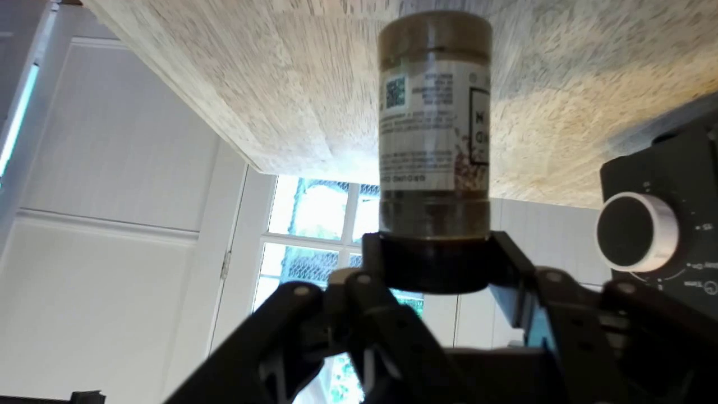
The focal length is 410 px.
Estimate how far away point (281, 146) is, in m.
0.392
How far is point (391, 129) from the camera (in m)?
0.156
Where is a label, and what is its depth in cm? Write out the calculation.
Location: (429, 123)
Opposite edges: (434, 189), (435, 60)
Span in pixels = √((435 − 434)² + (189 − 60)²) = 129 px
Actual span ≈ 4.5 cm
Distance from the camera = focal length × actual span ÷ span in pixels = 410 × 4.5 ÷ 129 = 14.3 cm
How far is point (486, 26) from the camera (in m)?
0.154
